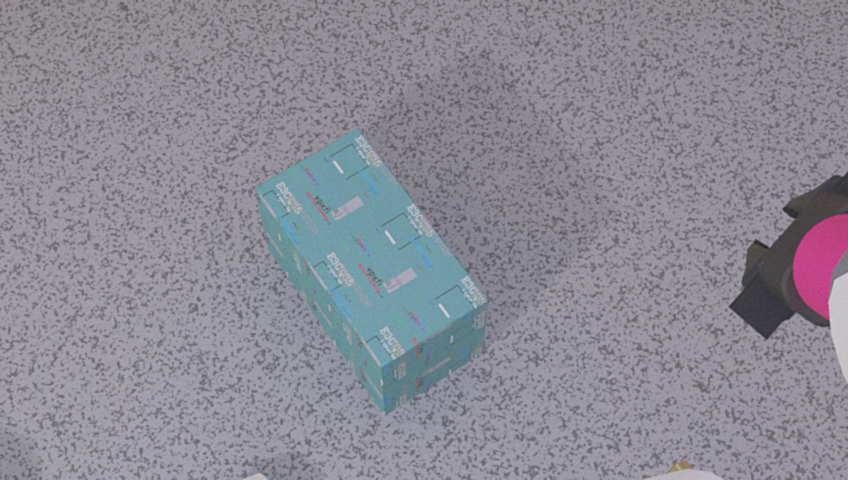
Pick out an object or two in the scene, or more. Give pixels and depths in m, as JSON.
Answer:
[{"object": "box", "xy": [372, 270], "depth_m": 0.797}]

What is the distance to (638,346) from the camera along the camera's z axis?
0.865 meters

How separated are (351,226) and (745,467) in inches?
10.17

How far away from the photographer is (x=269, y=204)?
814 mm

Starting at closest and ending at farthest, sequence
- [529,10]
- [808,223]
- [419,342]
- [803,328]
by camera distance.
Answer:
[808,223] → [419,342] → [803,328] → [529,10]

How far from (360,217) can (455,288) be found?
6.6 centimetres

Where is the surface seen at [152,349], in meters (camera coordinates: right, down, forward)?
(-0.157, 0.063, 0.864)

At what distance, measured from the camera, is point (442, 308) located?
78.8cm

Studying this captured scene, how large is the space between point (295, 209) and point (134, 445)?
0.537 feet

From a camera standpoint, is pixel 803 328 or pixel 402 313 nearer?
pixel 402 313

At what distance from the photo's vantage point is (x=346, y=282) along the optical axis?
31.27 inches

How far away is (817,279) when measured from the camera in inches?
23.70

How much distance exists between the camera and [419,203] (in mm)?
904

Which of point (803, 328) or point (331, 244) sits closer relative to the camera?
point (331, 244)

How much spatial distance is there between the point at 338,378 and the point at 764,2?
37.3 centimetres

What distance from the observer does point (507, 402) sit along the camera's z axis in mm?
850

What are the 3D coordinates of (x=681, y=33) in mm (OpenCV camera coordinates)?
(165, -132, 956)

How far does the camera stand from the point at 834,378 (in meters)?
0.857
